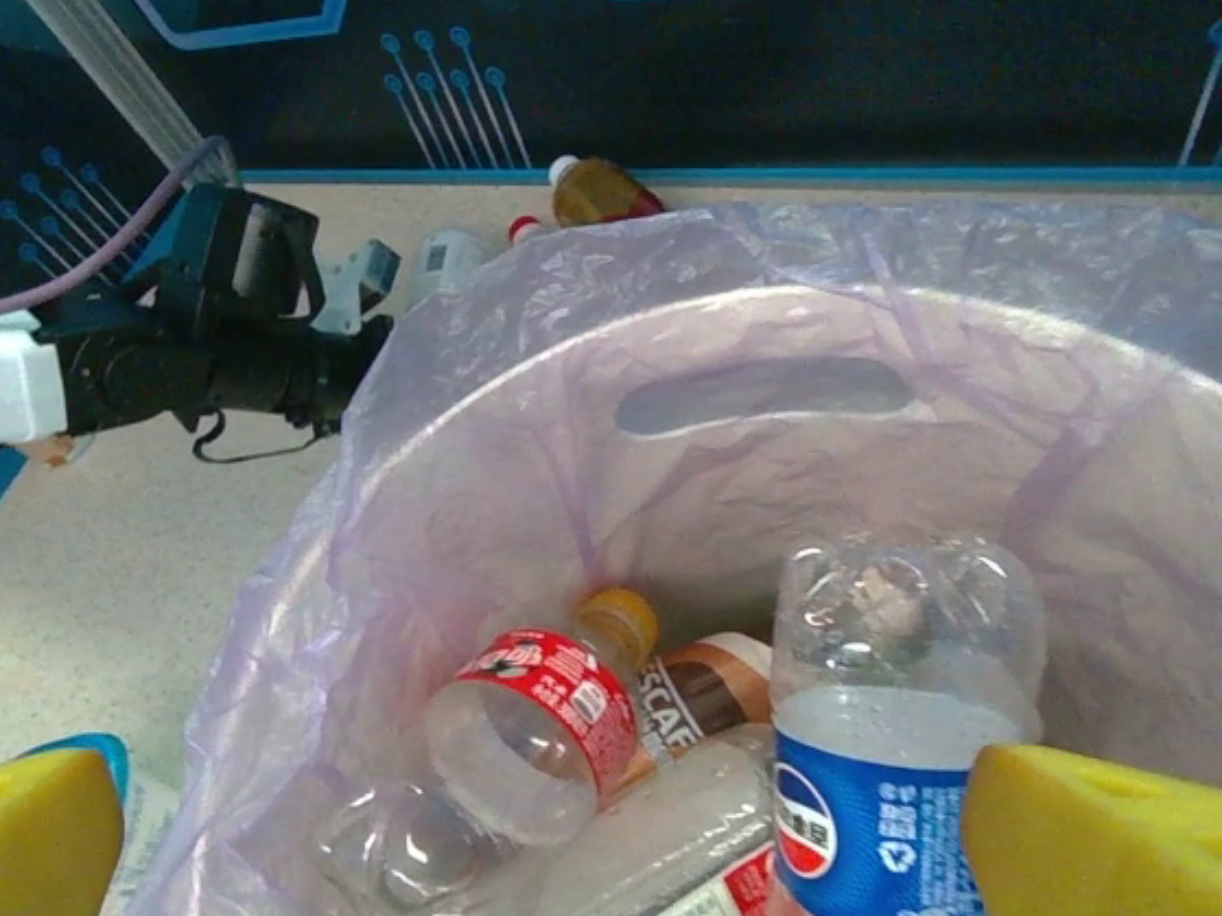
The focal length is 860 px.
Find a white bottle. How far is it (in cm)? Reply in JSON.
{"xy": [525, 744], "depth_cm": 25.0}
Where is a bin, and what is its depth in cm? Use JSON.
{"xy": [656, 401], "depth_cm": 26.5}
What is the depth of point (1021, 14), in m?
0.524
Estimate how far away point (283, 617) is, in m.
0.234
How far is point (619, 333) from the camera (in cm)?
24.3
